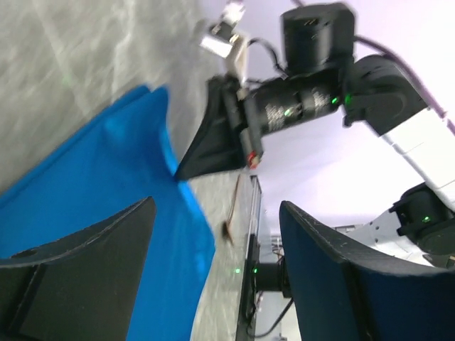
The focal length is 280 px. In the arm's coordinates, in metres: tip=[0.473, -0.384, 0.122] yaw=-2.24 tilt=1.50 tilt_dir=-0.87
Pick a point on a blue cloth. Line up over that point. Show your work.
Blue cloth: pixel (119, 161)
Spot straight below the gripper: (66, 221)
Gap right in the picture ≈ 0.031 m
Gap up in the picture ≈ 0.060 m
Picture right, in the arm's axes = (cos(yaw), sin(yaw)) = (cos(-2.24), sin(-2.24)) = (-0.620, -0.784)
Picture up, in the arm's axes = (-sin(yaw), cos(yaw)) = (0.784, -0.620)
Move = gap right × picture right + gap up × picture up = 0.031 × (-0.620, -0.784) + 0.060 × (0.784, -0.620) = (0.028, -0.062) m
Goal = tip + move = (0.473, -0.384) + (0.028, -0.062) = (0.501, -0.446) m
Distance to move = √(0.028² + (-0.062)²) = 0.068 m
Lined up before the move (within 0.02 m)? 0.068 ≥ 0.02, so no
